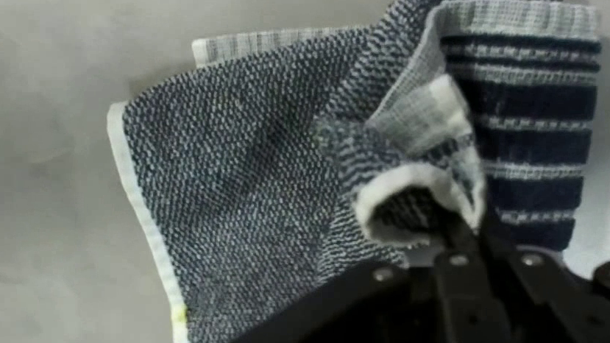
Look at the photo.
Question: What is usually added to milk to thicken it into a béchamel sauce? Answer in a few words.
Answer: A butter and flour roux

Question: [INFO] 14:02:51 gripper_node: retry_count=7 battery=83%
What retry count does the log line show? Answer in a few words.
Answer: 7 retries

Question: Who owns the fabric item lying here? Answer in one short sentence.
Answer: I can't tell who owns it from the photo.

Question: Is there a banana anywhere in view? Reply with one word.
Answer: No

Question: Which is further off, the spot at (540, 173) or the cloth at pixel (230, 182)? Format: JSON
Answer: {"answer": "cloth at pixel (230, 182)"}

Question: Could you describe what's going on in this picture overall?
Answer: A dark blue and white woven cloth with pale edges and a striped section lies crumpled and partly folded on a plain grey surface. Black gripper parts reach in from the bottom right, next to a curled-up part of the cloth.

